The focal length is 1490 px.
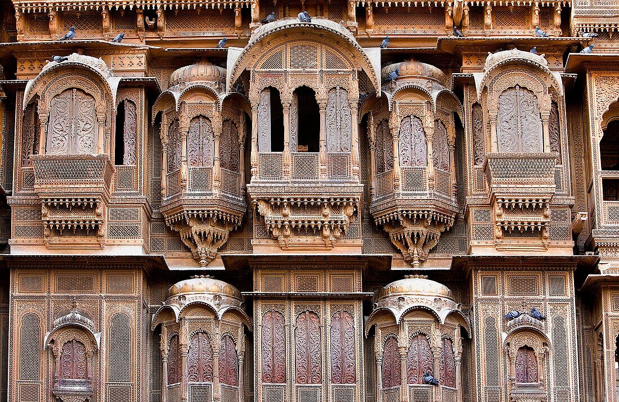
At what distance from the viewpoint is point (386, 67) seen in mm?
25125

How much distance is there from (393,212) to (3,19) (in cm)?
780

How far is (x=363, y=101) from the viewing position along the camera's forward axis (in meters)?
24.8

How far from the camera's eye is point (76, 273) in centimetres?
2361

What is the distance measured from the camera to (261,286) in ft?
77.3

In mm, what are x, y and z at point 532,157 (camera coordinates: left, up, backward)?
(-3524, 693, -23609)

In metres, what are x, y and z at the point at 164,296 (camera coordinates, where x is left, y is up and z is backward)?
(2.35, -1.54, -24.19)

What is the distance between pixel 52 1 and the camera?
985 inches

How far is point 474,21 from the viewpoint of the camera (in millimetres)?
25281

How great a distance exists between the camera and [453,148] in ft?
81.3

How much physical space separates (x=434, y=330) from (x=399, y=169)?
2.73m

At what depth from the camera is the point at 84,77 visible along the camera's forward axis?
24344 millimetres

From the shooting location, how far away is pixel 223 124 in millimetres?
24656

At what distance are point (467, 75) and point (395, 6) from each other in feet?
5.86

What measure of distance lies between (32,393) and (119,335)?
62.6 inches

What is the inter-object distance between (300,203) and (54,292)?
4.12 meters

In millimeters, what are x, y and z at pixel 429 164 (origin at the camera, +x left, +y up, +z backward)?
(-1945, 592, -24203)

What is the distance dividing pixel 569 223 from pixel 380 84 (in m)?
3.78
